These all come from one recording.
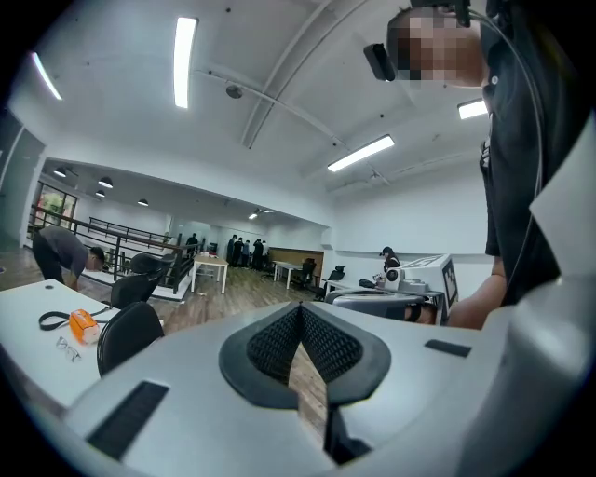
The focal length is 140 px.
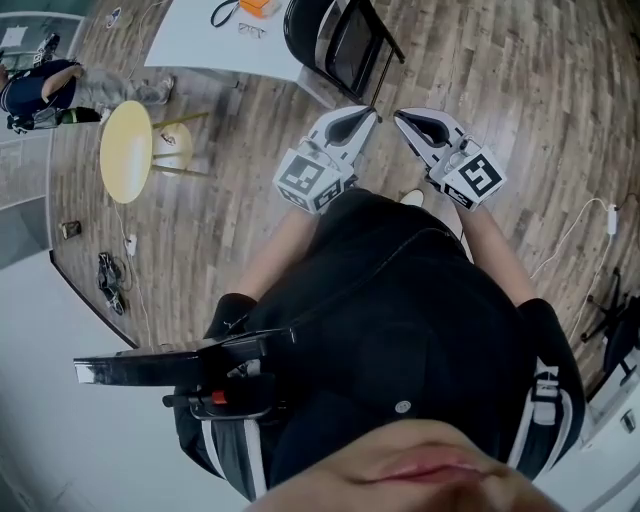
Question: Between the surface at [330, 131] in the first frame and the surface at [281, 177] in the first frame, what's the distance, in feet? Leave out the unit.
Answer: 5.4

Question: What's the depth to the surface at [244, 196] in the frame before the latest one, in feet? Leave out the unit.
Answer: 9.1

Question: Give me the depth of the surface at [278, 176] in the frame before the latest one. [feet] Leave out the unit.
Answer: 10.6

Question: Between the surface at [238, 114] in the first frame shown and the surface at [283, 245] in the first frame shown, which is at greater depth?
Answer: surface at [283, 245] in the first frame shown

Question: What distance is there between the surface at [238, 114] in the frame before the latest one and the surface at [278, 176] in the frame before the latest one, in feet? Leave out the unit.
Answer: 5.3

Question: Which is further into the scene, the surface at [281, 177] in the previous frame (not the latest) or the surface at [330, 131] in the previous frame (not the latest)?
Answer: surface at [281, 177] in the previous frame (not the latest)

